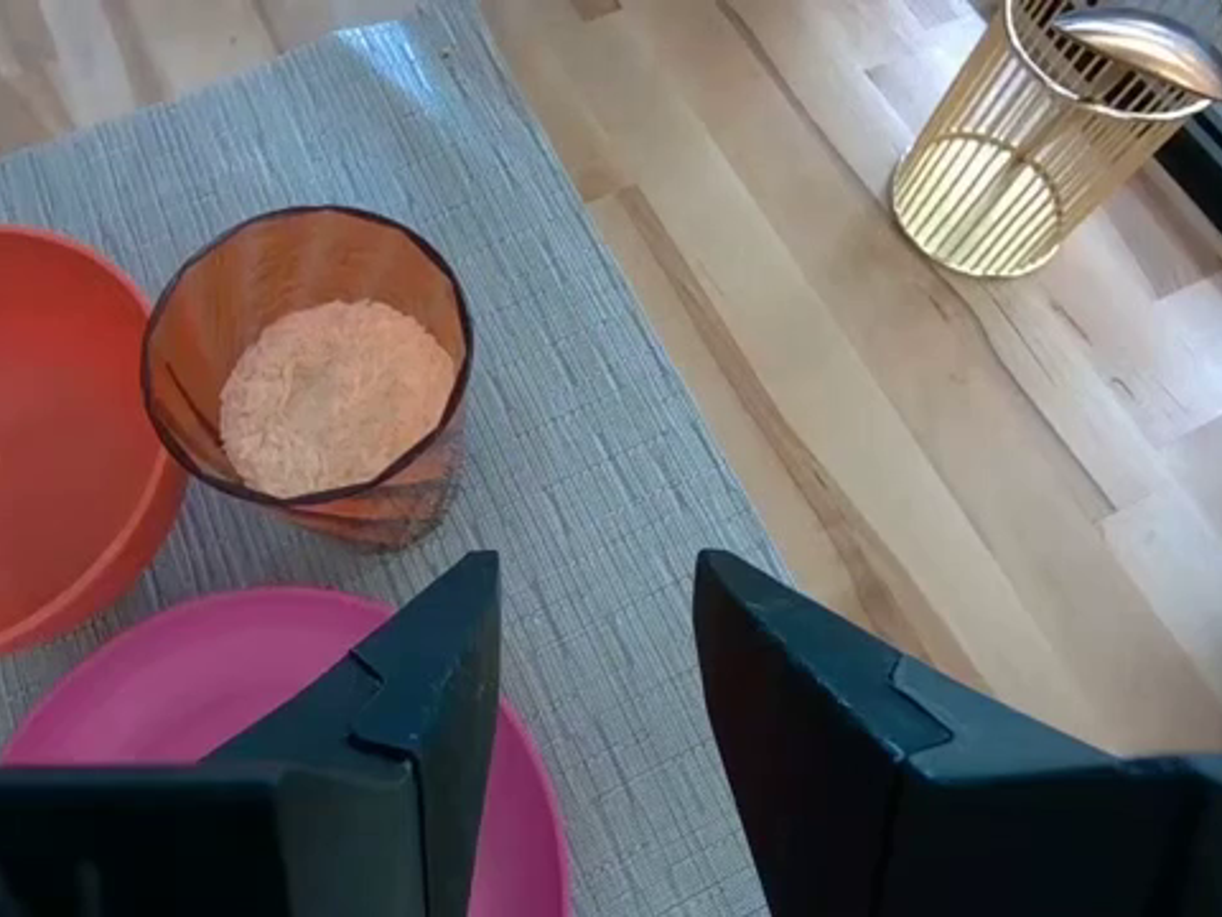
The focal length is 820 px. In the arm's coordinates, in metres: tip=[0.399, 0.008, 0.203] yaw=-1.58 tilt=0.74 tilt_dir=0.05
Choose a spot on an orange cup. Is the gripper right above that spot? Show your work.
Orange cup: pixel (306, 255)
Spot straight below the gripper: (597, 720)
Offset right in the picture ~ -0.085 m
Offset up in the picture ~ 0.125 m
Picture right, in the arm's axes = (cos(yaw), sin(yaw)) = (cos(-1.58), sin(-1.58)) = (-0.009, -1.000)
Picture up, in the arm's axes = (-sin(yaw), cos(yaw)) = (1.000, -0.009)
Move = offset right * picture right + offset up * picture up = -0.085 * (-0.009, -1.000) + 0.125 * (1.000, -0.009) = (0.126, 0.084) m
Goal = tip + move = (0.399, 0.008) + (0.126, 0.084) = (0.525, 0.092) m
Length of the move = sqrt(0.126**2 + 0.084**2) = 0.151 m
Lined up (within 0.02 m)? 0.151 >= 0.02, so no
